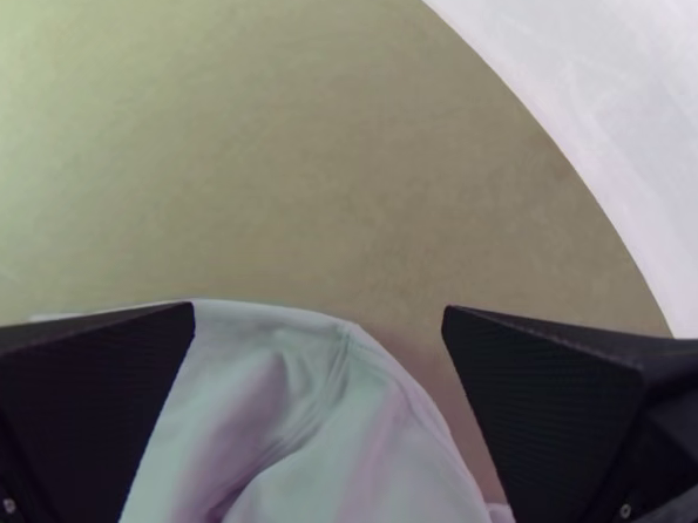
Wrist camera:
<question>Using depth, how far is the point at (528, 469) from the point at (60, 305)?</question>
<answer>~25.9 centimetres</answer>
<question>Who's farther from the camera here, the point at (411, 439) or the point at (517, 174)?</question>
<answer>the point at (517, 174)</answer>
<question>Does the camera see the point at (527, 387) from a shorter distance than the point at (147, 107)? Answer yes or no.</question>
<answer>yes</answer>
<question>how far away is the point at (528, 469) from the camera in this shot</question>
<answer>~7.1 centimetres</answer>
